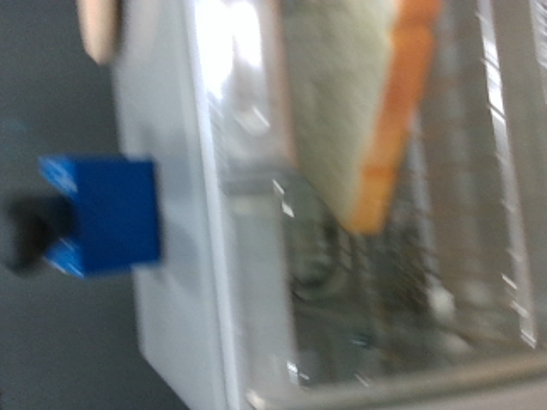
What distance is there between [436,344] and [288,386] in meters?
0.081

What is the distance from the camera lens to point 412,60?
0.770ft

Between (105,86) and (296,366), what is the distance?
1.271 feet

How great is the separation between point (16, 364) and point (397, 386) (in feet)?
1.526

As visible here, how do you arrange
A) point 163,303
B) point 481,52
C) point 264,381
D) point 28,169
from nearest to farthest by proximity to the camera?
1. point 264,381
2. point 481,52
3. point 163,303
4. point 28,169

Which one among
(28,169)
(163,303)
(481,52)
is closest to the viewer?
(481,52)

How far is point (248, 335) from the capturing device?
0.180 metres

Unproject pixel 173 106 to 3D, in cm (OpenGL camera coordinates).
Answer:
(-4.3, 3.9, -20.8)

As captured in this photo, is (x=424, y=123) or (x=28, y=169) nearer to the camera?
(x=424, y=123)

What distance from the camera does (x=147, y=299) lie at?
306 mm

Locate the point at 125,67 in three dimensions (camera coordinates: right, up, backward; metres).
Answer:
(-0.090, 0.078, -0.300)

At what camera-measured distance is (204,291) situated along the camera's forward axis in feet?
0.645

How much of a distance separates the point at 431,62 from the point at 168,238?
0.470 feet

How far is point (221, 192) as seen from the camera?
0.595 ft

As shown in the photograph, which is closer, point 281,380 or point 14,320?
point 281,380

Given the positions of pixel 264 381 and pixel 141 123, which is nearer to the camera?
pixel 264 381

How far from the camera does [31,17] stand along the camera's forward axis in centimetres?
46.2

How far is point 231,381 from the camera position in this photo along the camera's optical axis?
18.1 centimetres

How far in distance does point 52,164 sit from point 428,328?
19.1cm

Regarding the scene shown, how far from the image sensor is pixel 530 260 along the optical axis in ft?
0.704

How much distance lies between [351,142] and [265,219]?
0.095m

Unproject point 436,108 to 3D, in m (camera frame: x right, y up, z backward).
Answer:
(0.071, 0.044, -0.241)

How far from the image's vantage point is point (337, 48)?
265 millimetres
